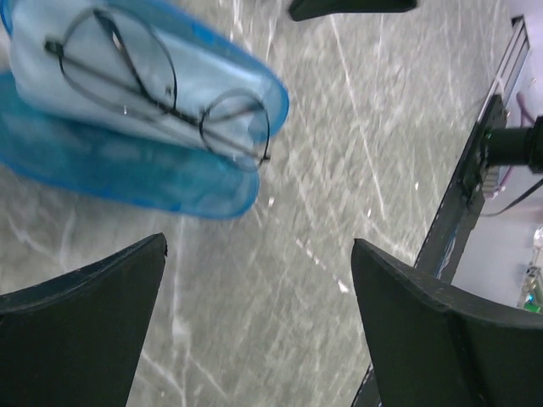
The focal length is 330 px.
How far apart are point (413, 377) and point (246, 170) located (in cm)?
20.0

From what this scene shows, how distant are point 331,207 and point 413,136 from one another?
0.173 m

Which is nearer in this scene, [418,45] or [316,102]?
[316,102]

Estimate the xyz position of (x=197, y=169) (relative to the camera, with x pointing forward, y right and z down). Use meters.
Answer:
(0.236, -0.052, -0.026)

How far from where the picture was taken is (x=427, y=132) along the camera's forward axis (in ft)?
1.439

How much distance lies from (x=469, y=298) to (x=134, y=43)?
0.638ft

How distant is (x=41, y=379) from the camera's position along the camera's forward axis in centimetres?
7.1

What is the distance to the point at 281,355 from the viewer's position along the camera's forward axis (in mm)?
307

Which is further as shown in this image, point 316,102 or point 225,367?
point 316,102

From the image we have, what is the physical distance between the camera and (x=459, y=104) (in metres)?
0.491

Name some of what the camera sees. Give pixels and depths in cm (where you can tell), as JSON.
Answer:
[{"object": "thin black wire sunglasses", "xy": [161, 95]}, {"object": "light-blue cloth", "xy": [85, 80], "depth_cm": 17.7}]

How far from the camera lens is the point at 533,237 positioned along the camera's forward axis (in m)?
0.826

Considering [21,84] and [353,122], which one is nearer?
[21,84]

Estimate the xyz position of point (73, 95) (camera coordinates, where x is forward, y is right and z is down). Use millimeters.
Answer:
(178, -106, -60)

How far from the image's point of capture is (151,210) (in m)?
0.219

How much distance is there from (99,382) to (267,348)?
0.722 ft

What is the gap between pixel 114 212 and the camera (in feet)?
0.671

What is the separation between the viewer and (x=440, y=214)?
1.586 ft
